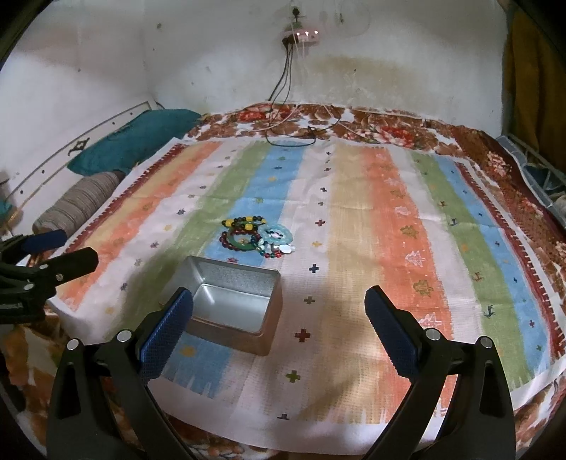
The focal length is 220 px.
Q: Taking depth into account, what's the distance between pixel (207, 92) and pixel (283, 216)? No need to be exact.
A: I get 100 cm.
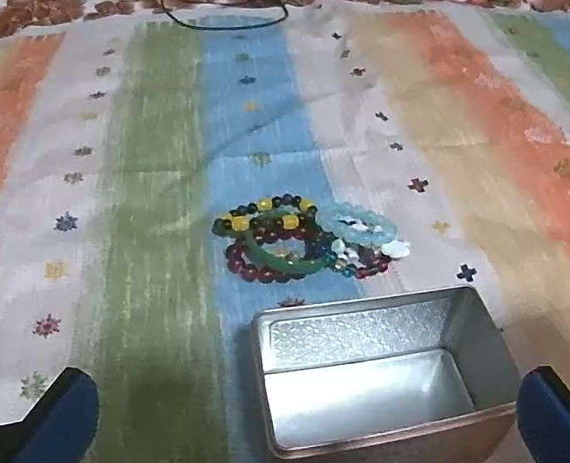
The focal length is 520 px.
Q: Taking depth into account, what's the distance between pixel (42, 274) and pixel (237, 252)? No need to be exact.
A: I get 16 cm.
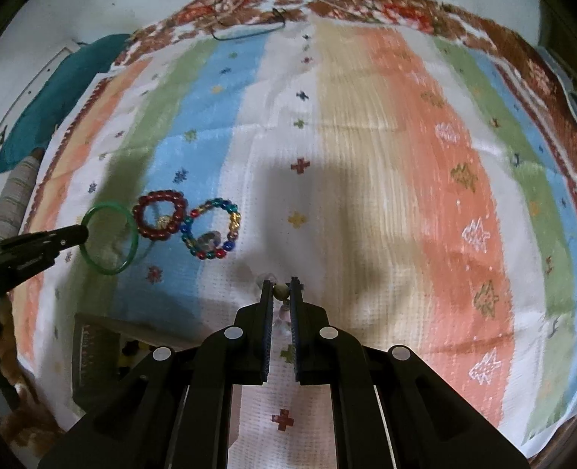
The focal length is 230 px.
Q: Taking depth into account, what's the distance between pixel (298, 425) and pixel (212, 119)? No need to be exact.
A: I get 35 cm.
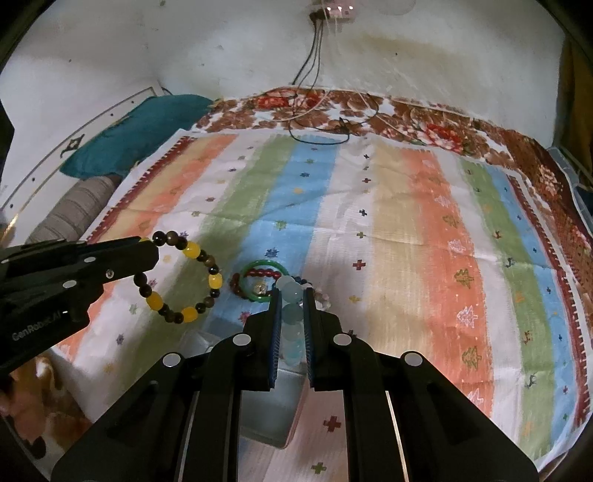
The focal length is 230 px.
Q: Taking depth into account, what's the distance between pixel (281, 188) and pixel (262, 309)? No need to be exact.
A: I get 27 cm.
